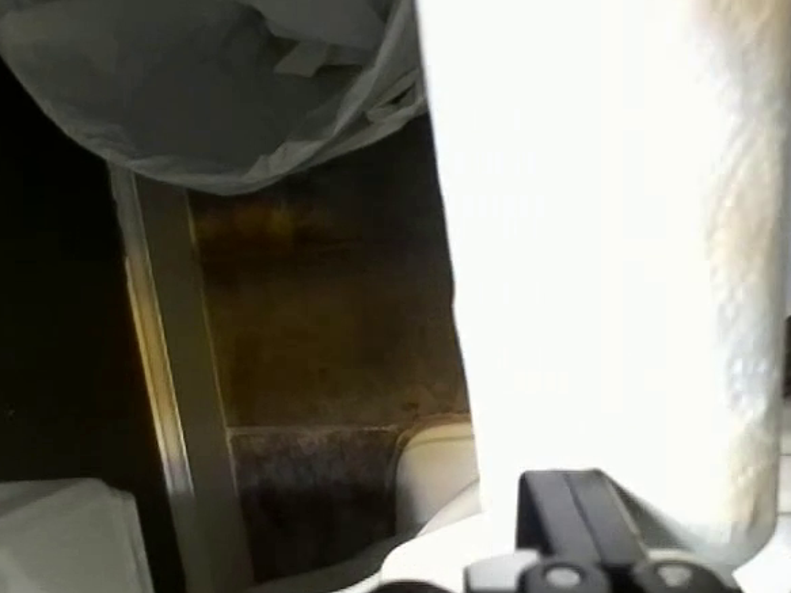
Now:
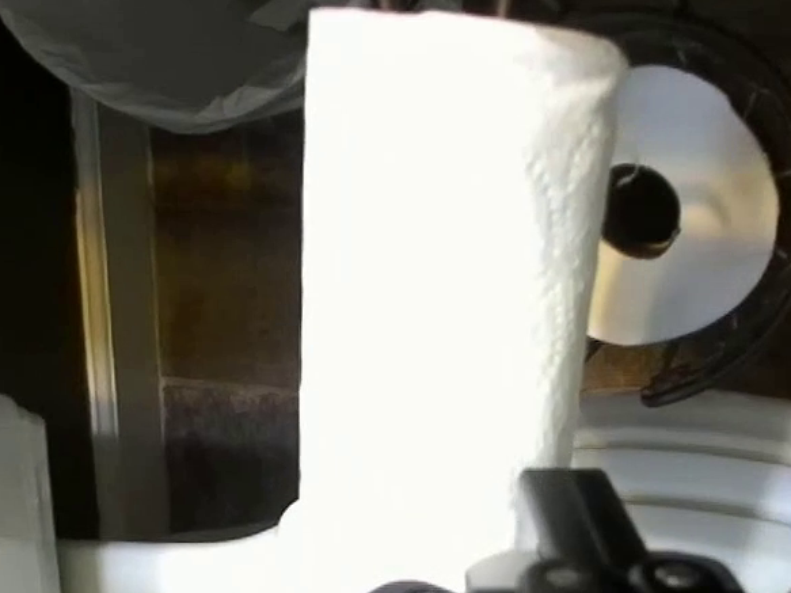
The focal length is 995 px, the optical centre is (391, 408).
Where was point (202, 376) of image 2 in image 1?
[268, 422]
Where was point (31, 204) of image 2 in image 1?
[84, 278]
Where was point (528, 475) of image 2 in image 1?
moved
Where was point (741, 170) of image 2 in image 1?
out of view
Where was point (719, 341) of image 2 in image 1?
out of view
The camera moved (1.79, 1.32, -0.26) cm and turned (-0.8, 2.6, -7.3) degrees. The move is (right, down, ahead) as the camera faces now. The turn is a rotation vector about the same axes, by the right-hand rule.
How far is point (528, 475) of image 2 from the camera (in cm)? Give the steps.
Match in image 1: it moved, so can't triangulate
Depth by eye ~ 16.5 cm
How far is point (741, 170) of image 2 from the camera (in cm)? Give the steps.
Match in image 1: out of view, so can't triangulate
Depth by eye ~ 46.3 cm
